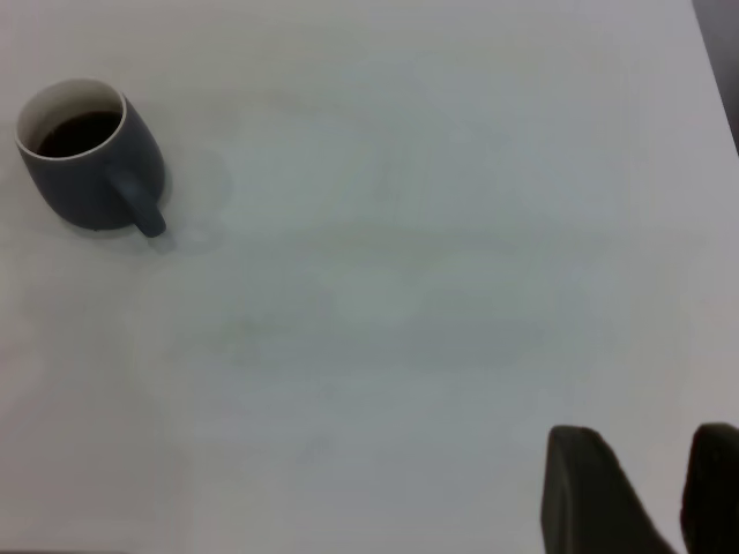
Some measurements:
distance camera the spot at (464,398)
I need it in inches. Roughly is fine.
19
please estimate depth for the spot at (540,291)
I need it in inches. Roughly is fine.
21
Next: the spot at (228,80) or the spot at (472,456), which is closer to the camera?
spot at (472,456)
At what distance from the camera does the spot at (107,161) appear? I need it in inches. Roughly is fine.
20
What's the distance to the spot at (580,214) from the camera position? I need it in inches. Roughly is fine.
22
